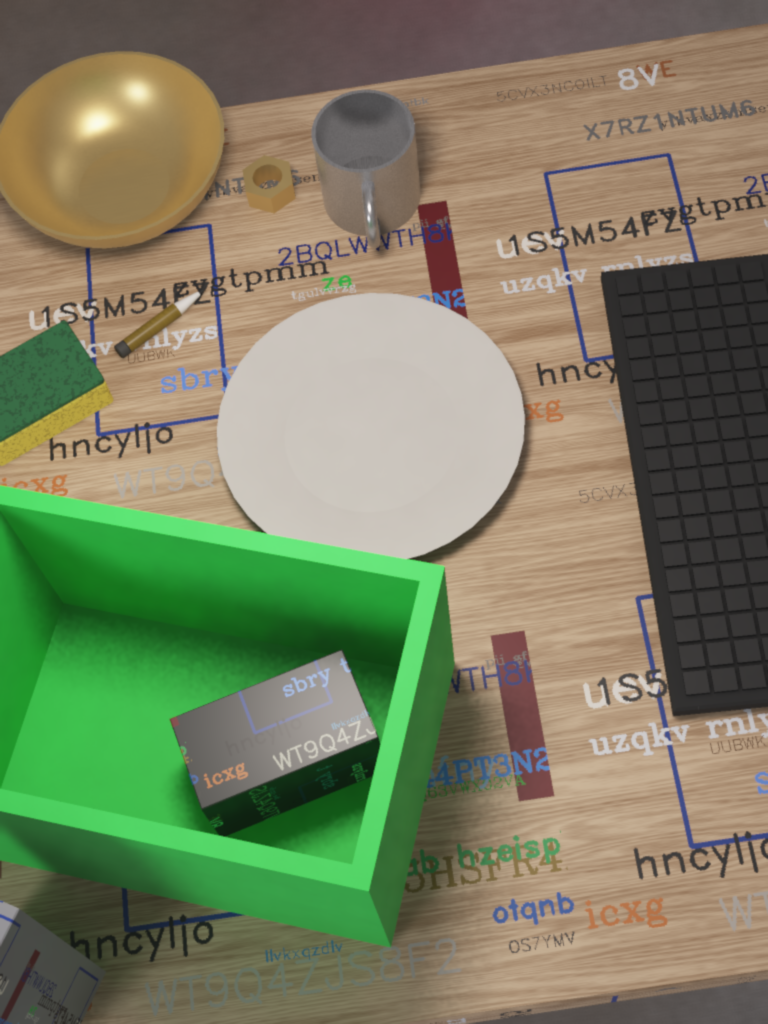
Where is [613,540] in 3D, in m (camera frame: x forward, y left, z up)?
(1.144, -0.165, -0.021)

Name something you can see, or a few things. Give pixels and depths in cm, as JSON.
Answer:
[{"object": "mug", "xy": [367, 144], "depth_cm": 129.0}, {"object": "bowl", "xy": [110, 149], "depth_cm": 132.7}]

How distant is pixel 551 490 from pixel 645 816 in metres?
0.249

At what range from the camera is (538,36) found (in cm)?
216.0

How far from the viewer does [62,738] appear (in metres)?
1.108

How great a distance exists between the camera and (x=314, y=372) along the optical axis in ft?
3.993

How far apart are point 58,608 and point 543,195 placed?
19.89 inches

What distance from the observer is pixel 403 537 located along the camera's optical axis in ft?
3.746

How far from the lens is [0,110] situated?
2177 millimetres

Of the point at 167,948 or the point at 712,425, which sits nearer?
the point at 167,948

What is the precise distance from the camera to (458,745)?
1.087 m

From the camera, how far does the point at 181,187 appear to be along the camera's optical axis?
51.26 inches

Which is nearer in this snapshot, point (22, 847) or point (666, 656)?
point (22, 847)

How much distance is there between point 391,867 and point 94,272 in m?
0.570

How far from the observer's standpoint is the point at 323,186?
1250mm

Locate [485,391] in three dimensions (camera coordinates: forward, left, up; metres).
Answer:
(1.190, -0.076, 0.090)

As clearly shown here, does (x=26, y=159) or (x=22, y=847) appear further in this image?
(x=26, y=159)

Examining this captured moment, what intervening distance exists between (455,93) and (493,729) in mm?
555
